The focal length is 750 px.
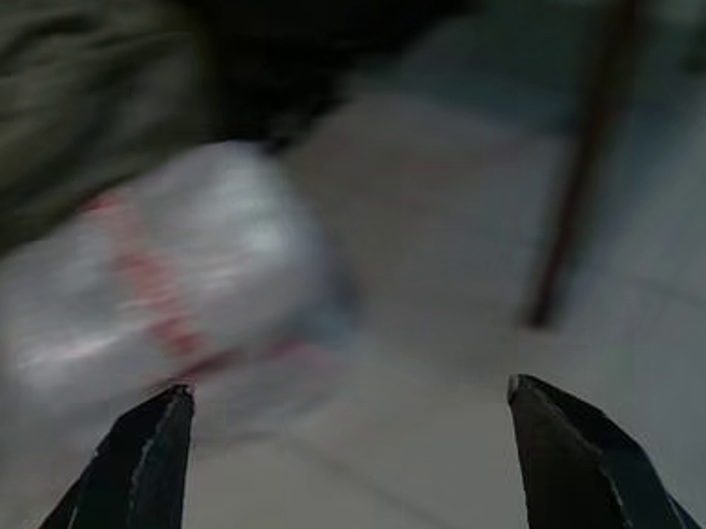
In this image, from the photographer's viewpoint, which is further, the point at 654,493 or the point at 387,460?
the point at 387,460

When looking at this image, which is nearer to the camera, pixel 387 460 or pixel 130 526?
pixel 130 526

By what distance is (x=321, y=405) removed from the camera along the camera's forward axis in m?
0.996

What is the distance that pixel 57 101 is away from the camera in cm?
84.5

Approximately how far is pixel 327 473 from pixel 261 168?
390mm

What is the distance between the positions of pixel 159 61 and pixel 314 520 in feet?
2.028

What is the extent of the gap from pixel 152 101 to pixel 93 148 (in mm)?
104

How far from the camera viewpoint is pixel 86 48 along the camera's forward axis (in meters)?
0.894

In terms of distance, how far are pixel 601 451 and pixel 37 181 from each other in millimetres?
886

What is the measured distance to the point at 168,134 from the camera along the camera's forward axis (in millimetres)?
980

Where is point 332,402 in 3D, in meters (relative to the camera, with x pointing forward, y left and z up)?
(1.004, 0.028, -0.188)

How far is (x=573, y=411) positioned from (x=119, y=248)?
0.794 m

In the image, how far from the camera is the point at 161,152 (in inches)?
38.24

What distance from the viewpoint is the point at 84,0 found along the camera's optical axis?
3.286 feet

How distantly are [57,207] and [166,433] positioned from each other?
2.857ft

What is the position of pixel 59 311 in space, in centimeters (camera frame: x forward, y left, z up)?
(78.9, 32.2, -5.1)

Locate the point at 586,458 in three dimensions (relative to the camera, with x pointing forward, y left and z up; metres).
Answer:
(0.086, -0.027, -0.022)

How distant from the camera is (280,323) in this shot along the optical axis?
2.908 ft

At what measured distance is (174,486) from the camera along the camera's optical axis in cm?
9.7

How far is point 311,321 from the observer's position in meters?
0.957
